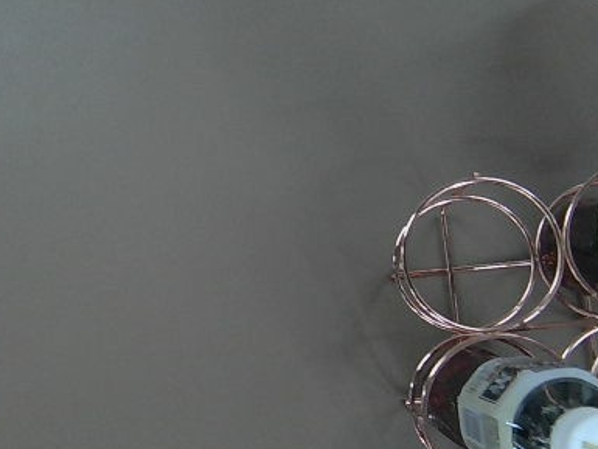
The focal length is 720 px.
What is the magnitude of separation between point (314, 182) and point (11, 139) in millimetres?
248

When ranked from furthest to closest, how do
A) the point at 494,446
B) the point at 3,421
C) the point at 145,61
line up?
the point at 145,61
the point at 3,421
the point at 494,446

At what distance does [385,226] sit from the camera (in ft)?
1.777

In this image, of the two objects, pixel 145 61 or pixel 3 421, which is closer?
pixel 3 421

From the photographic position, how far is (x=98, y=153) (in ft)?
1.858

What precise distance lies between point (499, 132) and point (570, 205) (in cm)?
8.6

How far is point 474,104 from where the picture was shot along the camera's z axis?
0.555 metres

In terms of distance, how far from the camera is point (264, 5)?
581mm

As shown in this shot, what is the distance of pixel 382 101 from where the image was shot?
1.837 feet

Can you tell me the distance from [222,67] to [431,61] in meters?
0.158

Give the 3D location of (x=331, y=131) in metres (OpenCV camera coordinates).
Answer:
(0.024, -0.070, 0.558)

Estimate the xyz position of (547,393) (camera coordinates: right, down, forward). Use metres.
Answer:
(0.121, 0.083, 0.361)

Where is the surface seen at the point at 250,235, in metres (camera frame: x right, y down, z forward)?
(-0.037, 0.008, 0.546)

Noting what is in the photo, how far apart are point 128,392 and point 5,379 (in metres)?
0.099

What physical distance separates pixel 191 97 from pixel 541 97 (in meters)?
0.260

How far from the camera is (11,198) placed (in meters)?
0.563

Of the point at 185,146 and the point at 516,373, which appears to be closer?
the point at 516,373

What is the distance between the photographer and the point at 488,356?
452 mm

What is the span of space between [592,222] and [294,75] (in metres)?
0.240

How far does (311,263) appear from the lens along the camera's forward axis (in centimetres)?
54.0

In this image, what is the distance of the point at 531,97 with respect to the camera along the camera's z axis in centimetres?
55.3

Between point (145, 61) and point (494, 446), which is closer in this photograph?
point (494, 446)

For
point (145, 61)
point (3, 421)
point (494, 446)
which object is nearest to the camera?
point (494, 446)
